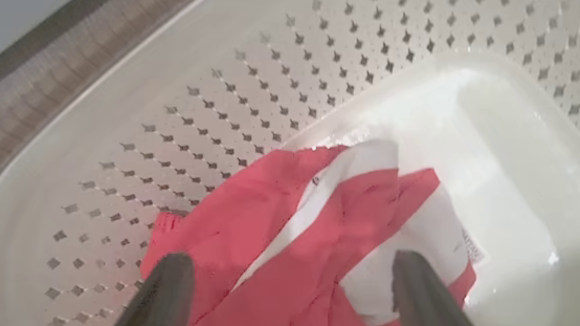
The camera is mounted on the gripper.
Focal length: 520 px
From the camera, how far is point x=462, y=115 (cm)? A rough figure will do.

29

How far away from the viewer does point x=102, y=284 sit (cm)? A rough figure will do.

26

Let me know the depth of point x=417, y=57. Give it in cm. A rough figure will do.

25

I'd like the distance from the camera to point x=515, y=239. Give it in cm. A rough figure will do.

28

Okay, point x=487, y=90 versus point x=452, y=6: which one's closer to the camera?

point x=452, y=6

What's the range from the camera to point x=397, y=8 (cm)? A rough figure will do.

22

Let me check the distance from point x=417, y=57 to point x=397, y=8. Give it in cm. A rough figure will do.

4

